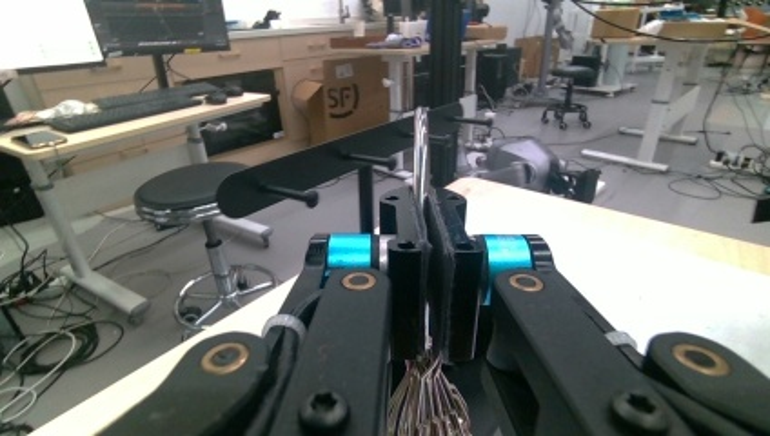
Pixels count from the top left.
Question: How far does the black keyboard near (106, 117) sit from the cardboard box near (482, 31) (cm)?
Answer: roughly 213 cm

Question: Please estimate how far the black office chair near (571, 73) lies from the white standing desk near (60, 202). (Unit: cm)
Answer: roughly 341 cm

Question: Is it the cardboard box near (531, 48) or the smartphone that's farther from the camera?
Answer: the cardboard box

